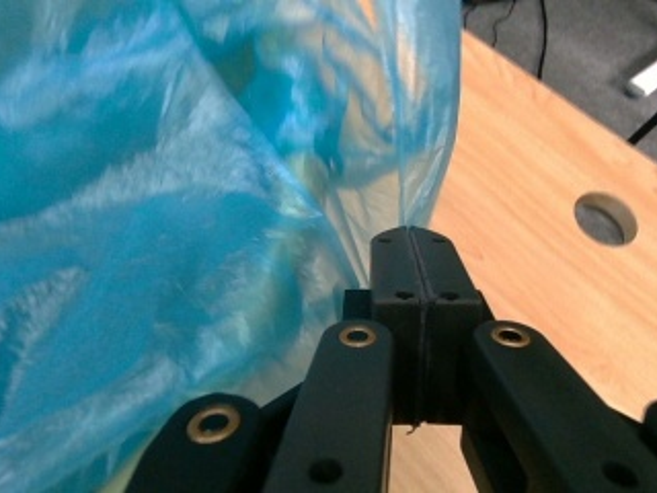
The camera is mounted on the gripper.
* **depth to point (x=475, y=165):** 35.2 centimeters
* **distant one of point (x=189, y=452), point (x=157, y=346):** Point (x=157, y=346)
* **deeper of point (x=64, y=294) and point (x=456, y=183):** Point (x=456, y=183)
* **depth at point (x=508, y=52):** 135.8 centimeters
